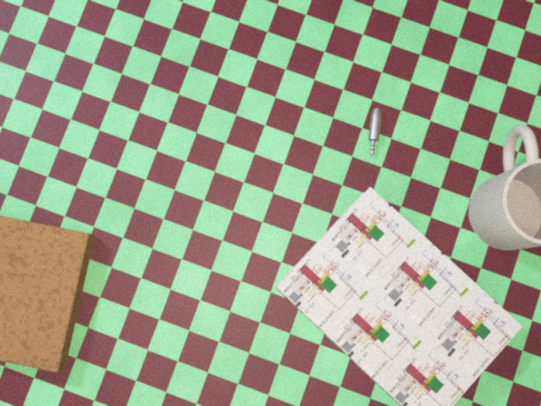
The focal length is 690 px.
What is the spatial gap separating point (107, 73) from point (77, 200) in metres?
0.124

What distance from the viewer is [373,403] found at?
0.618m

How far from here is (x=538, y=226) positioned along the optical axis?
641 mm

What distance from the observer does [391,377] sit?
0.591m

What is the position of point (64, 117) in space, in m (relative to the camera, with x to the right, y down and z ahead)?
(-0.194, -0.080, 0.639)

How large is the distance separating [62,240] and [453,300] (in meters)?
0.346

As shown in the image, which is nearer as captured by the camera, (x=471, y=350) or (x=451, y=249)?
(x=471, y=350)

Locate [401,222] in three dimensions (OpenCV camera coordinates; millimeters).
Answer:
(115, 17, 608)

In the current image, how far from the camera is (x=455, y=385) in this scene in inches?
23.31

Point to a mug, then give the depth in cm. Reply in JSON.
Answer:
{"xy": [531, 200], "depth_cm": 64.4}

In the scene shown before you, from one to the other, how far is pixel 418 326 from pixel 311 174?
0.166 metres

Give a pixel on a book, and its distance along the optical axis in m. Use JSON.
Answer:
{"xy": [398, 305], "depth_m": 0.598}

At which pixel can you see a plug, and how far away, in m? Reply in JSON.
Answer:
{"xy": [374, 128], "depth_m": 0.640}

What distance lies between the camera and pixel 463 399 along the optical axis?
622 mm

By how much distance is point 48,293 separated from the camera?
0.592 metres

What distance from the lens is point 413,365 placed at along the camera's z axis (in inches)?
23.33

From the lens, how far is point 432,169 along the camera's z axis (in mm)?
647

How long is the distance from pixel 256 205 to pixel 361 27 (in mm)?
199
